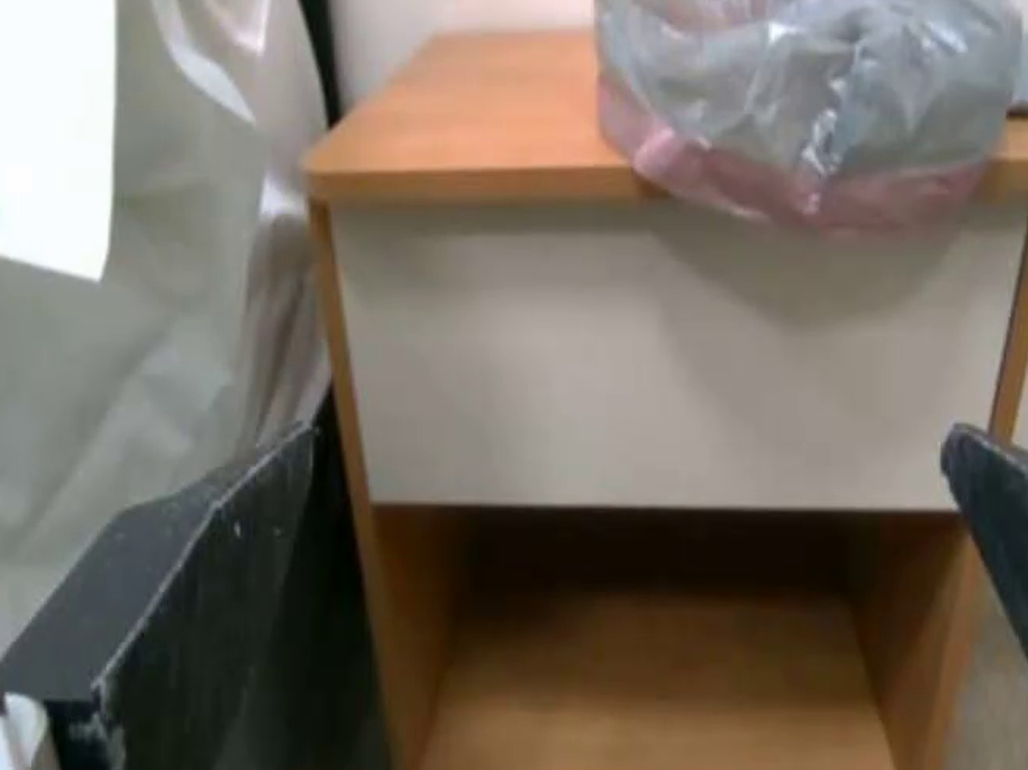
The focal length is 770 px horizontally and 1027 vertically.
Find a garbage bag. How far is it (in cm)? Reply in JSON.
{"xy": [792, 91], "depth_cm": 31.1}
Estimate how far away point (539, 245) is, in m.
0.397
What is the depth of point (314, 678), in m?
0.707
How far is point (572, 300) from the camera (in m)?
0.408
